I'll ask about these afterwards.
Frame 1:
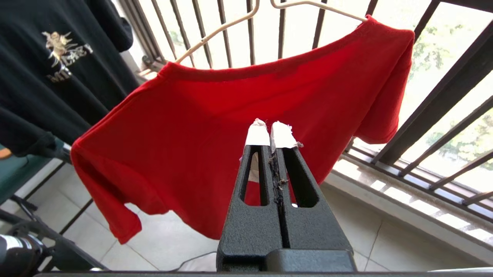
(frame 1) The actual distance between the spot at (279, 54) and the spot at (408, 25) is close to 17.5 inches.
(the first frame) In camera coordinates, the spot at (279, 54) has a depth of 38.2 inches.
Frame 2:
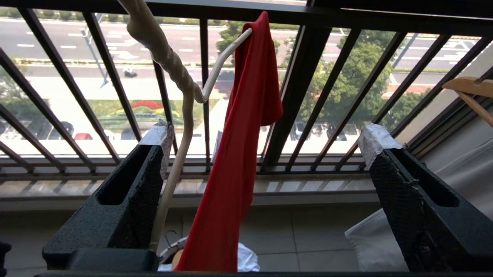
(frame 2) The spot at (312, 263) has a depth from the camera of 49.5 inches.
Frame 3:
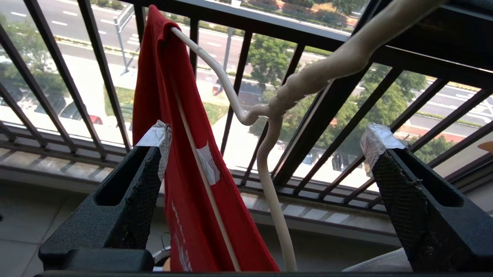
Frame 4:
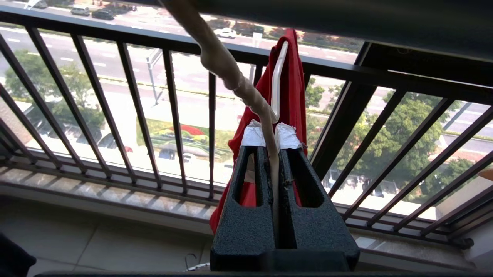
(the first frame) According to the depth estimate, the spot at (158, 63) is 63.8 inches from the camera.
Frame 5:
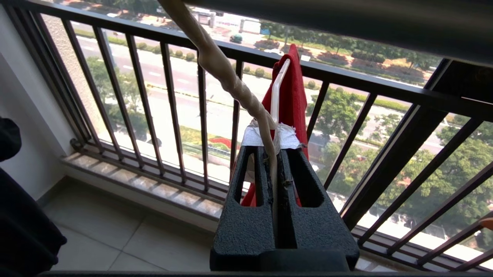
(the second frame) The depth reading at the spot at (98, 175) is 43.4 inches.
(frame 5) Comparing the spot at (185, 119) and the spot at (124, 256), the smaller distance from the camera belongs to the spot at (185, 119).
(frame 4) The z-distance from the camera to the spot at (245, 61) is 25.2 inches.
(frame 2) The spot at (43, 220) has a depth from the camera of 48.8 inches.
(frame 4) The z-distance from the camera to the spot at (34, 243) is 49.8 inches.
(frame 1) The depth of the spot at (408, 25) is 25.3 inches.
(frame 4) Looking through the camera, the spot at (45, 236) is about 50.8 inches away.
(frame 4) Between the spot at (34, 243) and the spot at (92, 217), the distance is 10.8 inches.
